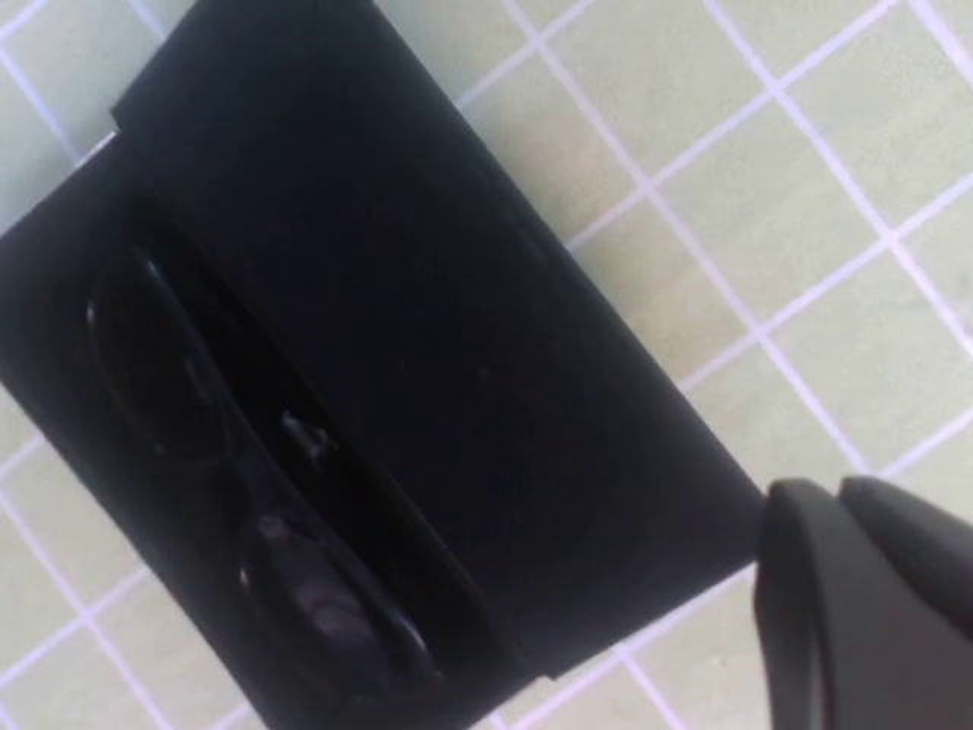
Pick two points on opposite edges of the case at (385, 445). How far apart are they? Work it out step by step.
Actual size ≈ 16.8 cm
Opposite edges: (116, 105), (565, 673)
Size in the image = √((565 - 116)² + (673 - 105)²) = 724 px
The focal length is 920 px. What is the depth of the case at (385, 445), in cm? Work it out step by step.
Distance = focal length × actual size / size in the image = 920 × 16.8 / 724 = 21.3 cm
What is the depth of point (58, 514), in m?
0.266
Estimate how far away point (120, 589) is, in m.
0.265
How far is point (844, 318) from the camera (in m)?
0.240
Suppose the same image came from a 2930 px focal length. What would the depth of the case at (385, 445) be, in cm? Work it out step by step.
Distance = focal length × actual size / size in the image = 2930 × 16.8 / 724 = 68.0 cm
